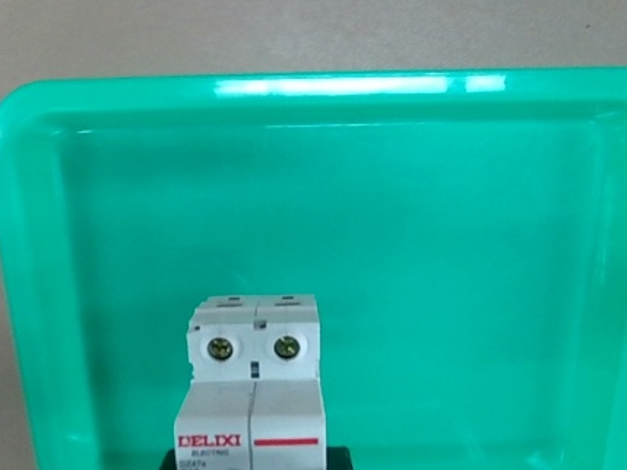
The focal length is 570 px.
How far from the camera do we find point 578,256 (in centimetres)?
31.4

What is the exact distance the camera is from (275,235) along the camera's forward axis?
12.05 inches

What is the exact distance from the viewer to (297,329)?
15.0 cm

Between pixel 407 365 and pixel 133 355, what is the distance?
0.158 metres

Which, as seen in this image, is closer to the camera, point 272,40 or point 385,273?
point 272,40

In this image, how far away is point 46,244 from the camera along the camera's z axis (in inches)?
11.36

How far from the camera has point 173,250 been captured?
0.306 meters

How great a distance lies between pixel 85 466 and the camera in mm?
319

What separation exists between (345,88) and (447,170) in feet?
0.254

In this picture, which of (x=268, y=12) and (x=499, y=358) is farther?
(x=499, y=358)

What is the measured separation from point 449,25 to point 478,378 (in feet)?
0.638

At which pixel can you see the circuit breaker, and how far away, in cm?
[255,409], 13.5 cm

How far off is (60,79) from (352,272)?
0.174 metres

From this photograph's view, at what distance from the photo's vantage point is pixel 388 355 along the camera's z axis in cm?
32.4

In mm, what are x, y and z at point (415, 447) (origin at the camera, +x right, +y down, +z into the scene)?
(62, 130, 338)

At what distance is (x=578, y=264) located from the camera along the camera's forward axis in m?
0.315

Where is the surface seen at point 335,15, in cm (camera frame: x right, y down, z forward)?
(1.0, -10.7, 28.3)
